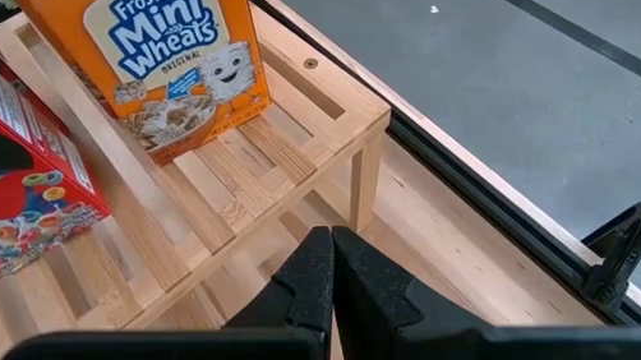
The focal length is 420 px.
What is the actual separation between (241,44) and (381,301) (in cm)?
15.3

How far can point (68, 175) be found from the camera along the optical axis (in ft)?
0.572

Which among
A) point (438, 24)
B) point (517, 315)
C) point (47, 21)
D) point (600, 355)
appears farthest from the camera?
point (438, 24)

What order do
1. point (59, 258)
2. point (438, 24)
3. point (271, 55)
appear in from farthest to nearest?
point (438, 24)
point (271, 55)
point (59, 258)

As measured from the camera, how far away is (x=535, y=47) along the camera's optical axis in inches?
61.50

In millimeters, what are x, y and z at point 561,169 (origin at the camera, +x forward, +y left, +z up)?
(1315, -731, 34)

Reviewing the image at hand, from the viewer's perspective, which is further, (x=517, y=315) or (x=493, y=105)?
(x=493, y=105)

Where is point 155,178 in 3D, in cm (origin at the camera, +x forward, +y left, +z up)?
(22.2, 9.1, 0.1)

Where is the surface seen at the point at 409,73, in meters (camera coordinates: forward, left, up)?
(1.521, -0.317, 0.385)

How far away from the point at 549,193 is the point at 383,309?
4.540 feet

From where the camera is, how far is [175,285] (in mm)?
193

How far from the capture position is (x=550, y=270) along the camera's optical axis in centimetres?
35.8

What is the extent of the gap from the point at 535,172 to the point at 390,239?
43.48 inches

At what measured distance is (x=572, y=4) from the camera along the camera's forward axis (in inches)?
65.52

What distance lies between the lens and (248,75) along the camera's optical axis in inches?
8.20

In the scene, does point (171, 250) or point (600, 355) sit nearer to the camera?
point (600, 355)

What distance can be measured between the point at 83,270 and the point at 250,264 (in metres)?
0.188

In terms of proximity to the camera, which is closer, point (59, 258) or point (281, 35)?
point (59, 258)

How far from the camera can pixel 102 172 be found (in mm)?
224

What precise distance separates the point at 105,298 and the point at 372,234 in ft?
0.801

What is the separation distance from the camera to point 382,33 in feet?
5.328

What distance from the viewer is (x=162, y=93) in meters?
0.187

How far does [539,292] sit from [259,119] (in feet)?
0.898
